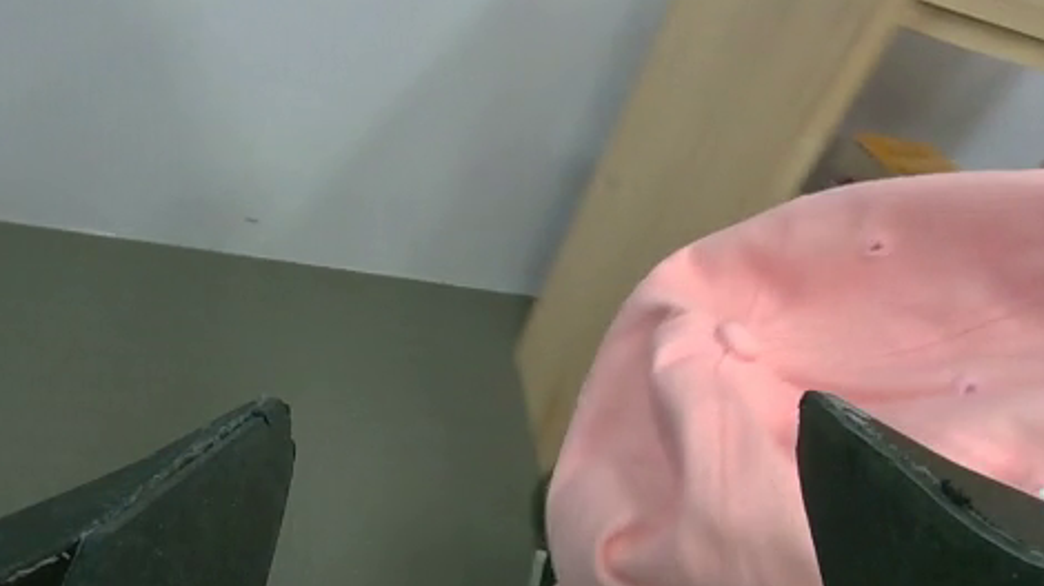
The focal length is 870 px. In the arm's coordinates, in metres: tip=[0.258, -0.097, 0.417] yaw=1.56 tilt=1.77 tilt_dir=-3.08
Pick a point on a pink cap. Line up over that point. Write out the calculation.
Pink cap: pixel (1036, 322)
Spot straight below the gripper: below the image
Offset right in the image ≈ 0.138 m
Offset up in the image ≈ 0.074 m
Image right, in the arm's axes = (cos(yaw), sin(yaw)) = (cos(1.56), sin(1.56)) = (0.011, 1.000)
Image up, in the arm's axes = (-sin(yaw), cos(yaw)) = (-1.000, 0.011)
Move = offset right × image right + offset up × image up = 0.138 × (0.011, 1.000) + 0.074 × (-1.000, 0.011) = (-0.072, 0.139) m
New position = tip + move = (0.258, -0.097) + (-0.072, 0.139) = (0.186, 0.042) m
Length of the move = √((-0.072)² + 0.139²) = 0.157 m
Lined up before moving (within 0.02 m)? 0.157 ≥ 0.02, so no
